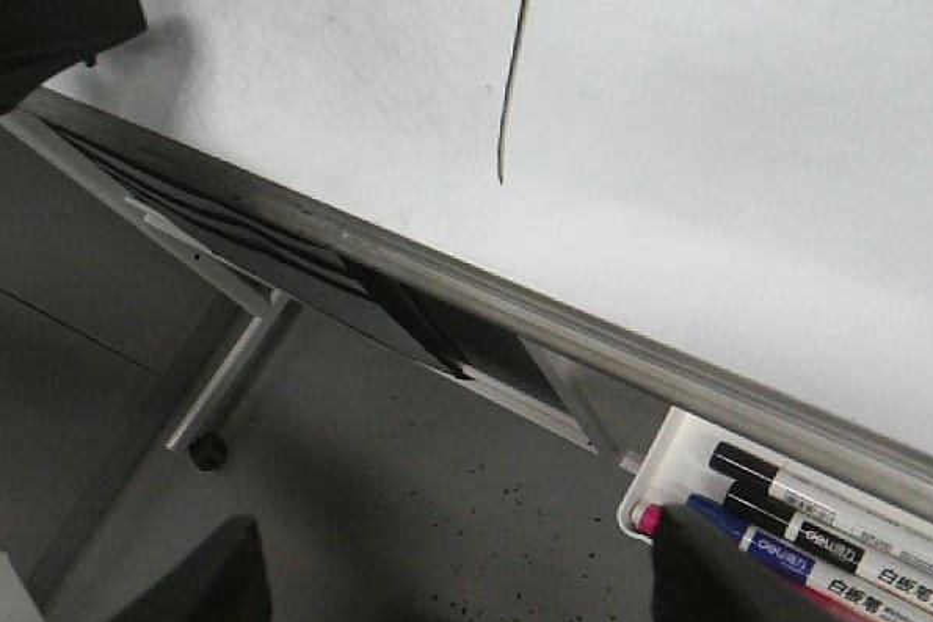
how much further does the gripper need to advance to be level with the marker at [905, 536]
Reply in plain English.
=> Along where the gripper points, the separation between its tips and the marker at [905, 536] is 0.195 metres.
sideways offset the marker at [905, 536] vs gripper
Reply in plain English.
=> I need to move sideways to line up with the marker at [905, 536], and the move is 0.203 metres to the right.
